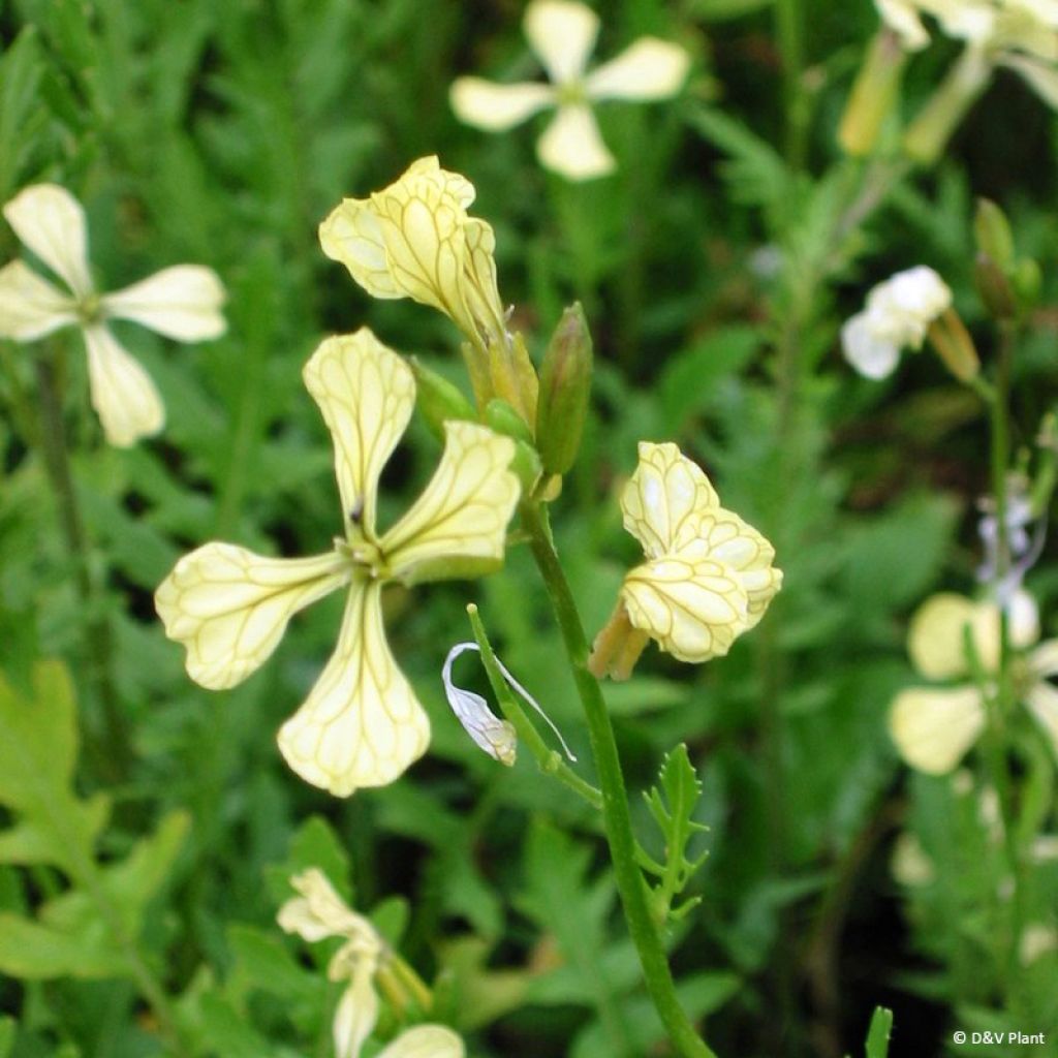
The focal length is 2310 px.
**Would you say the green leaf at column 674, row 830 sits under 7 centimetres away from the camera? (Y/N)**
N.

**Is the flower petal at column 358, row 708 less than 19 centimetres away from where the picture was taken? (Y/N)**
Y.

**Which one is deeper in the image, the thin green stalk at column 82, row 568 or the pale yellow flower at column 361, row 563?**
thin green stalk

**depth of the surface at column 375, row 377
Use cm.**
15.3

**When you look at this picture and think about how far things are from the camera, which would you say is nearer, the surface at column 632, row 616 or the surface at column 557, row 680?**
surface at column 632, row 616

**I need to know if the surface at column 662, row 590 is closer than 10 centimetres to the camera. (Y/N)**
N.

